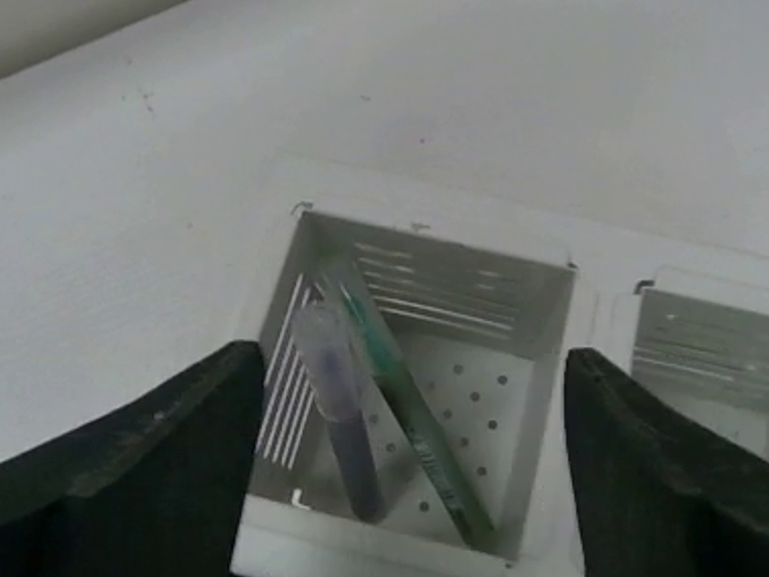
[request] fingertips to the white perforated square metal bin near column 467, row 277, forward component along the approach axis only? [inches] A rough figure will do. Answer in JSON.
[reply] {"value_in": 2}
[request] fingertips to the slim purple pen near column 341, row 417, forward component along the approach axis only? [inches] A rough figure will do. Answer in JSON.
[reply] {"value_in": 1}
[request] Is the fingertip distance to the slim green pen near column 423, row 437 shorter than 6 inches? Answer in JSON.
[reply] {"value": true}
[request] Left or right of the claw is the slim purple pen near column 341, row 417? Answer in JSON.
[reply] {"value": "left"}
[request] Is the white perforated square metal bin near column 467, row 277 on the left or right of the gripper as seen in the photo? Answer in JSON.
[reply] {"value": "right"}
